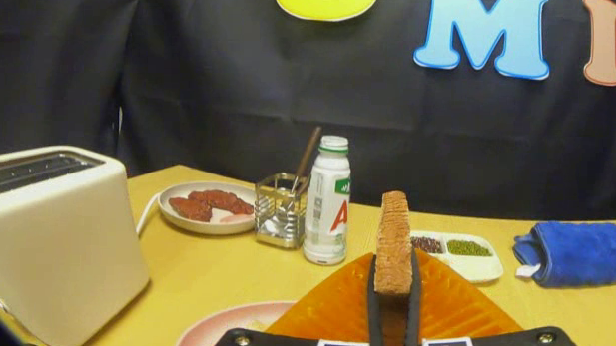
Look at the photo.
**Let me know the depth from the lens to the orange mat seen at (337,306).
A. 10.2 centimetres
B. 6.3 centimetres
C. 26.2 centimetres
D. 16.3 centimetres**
A. 10.2 centimetres

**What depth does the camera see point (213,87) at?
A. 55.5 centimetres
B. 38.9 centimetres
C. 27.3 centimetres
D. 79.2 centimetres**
D. 79.2 centimetres

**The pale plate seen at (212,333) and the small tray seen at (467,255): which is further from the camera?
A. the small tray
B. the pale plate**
A. the small tray

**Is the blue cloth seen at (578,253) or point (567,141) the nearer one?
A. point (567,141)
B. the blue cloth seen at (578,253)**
B. the blue cloth seen at (578,253)

